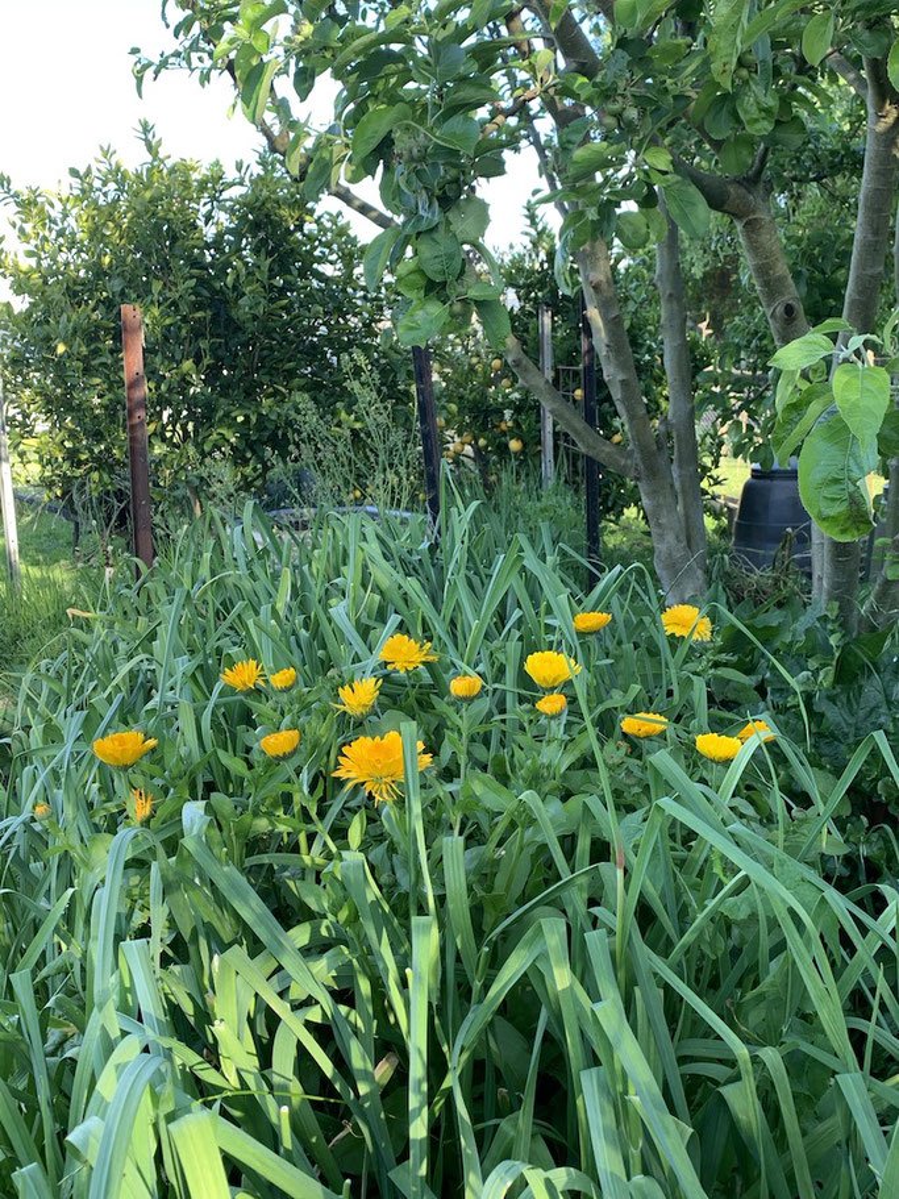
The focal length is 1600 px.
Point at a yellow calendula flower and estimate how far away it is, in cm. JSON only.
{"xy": [377, 765], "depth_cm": 118.9}
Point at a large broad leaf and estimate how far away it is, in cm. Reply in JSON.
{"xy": [836, 479], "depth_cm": 116.3}
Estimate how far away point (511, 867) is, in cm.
119.1
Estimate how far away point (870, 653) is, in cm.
148.0
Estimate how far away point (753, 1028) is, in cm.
113.6
